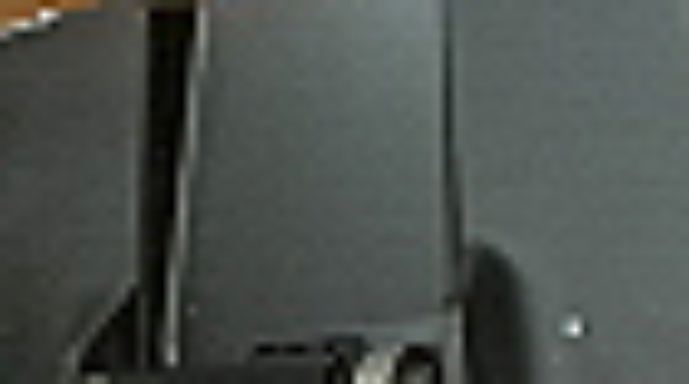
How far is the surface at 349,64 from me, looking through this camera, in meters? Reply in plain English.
Along the camera's viewing axis, the surface at 349,64 is 0.531 m out.
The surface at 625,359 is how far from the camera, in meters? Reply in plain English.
The z-distance from the camera to the surface at 625,359 is 0.390 m.
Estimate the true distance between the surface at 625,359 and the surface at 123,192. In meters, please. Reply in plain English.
Between the surface at 625,359 and the surface at 123,192, the distance is 0.304 m.
